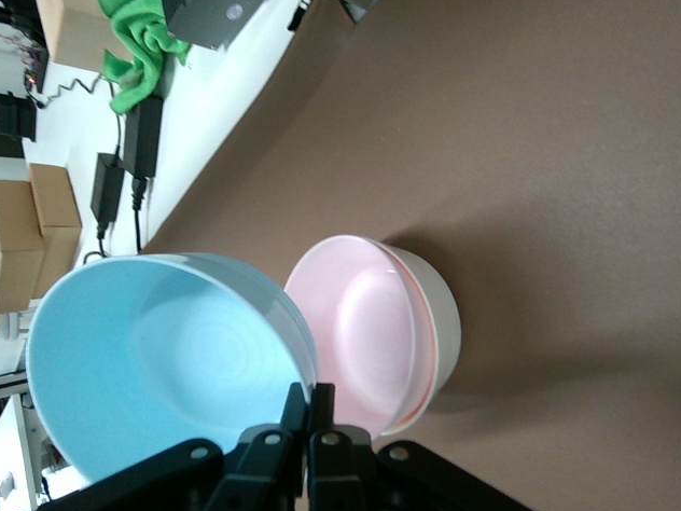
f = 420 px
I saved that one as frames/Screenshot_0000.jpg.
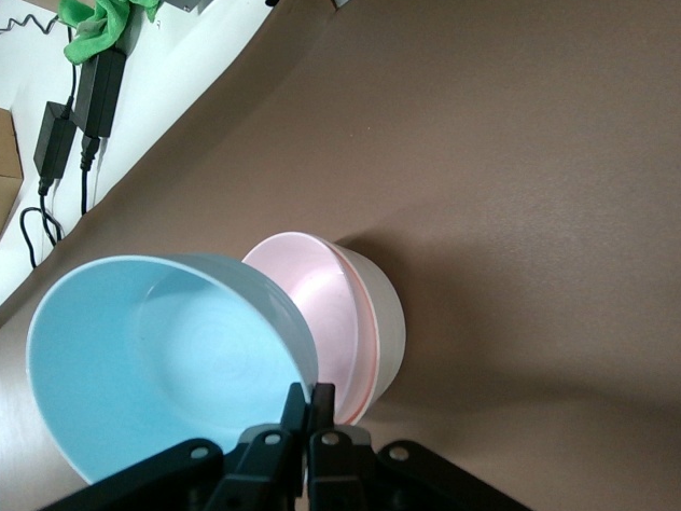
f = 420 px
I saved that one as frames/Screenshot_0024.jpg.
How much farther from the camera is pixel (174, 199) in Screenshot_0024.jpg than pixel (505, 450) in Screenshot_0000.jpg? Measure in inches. 7.4 inches
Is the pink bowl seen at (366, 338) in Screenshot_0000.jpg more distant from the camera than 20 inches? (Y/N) N
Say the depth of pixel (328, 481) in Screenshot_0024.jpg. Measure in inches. 3.7 inches
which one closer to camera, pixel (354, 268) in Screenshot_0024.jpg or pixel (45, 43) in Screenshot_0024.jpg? pixel (354, 268) in Screenshot_0024.jpg
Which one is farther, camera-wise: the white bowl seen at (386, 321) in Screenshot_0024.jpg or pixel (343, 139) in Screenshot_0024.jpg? pixel (343, 139) in Screenshot_0024.jpg
